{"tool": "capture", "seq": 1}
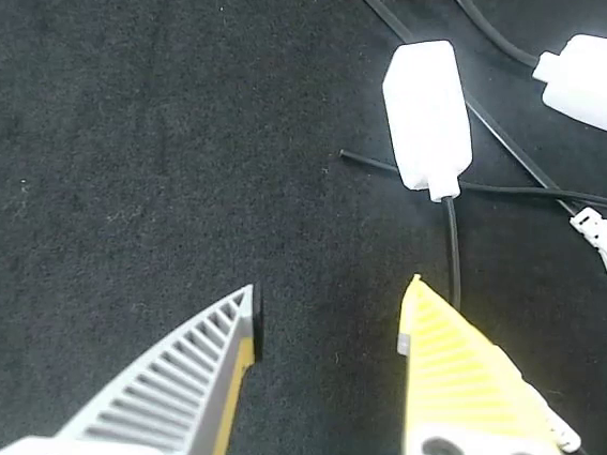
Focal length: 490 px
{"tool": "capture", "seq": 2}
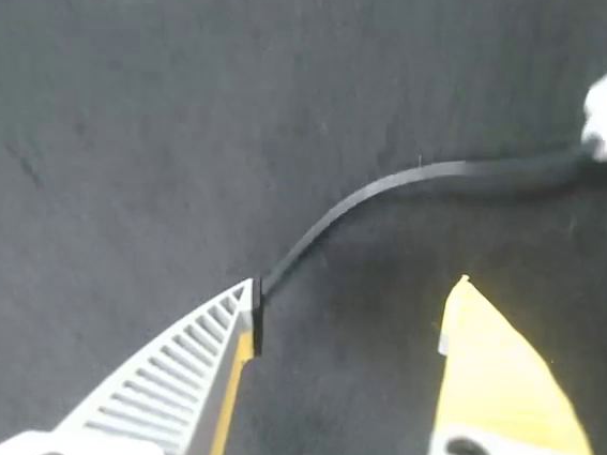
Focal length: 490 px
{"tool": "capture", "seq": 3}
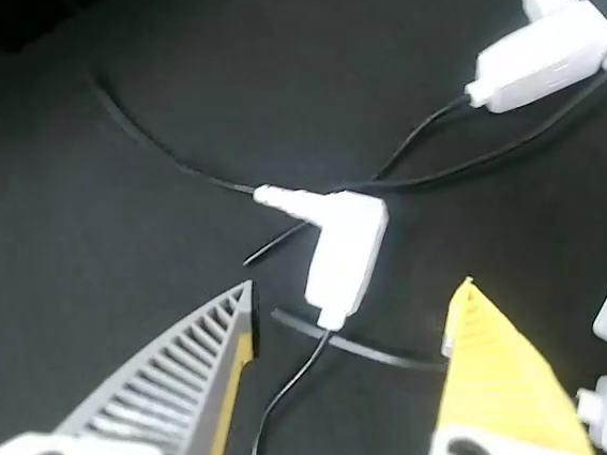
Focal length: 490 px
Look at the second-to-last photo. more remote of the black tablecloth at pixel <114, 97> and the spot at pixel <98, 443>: black tablecloth at pixel <114, 97>
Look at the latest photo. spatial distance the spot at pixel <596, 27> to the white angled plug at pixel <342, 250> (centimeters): 13
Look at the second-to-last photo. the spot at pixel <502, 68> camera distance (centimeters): 14
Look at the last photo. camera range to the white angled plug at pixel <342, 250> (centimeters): 19
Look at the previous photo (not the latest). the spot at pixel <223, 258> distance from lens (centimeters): 15
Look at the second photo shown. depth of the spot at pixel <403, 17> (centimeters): 14
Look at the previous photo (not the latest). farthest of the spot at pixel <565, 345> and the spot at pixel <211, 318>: spot at pixel <565, 345>
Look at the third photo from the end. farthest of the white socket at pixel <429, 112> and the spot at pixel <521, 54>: spot at pixel <521, 54>
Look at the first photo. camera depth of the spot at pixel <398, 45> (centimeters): 22
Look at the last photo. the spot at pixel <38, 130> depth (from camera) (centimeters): 25
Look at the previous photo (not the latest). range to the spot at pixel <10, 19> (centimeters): 14
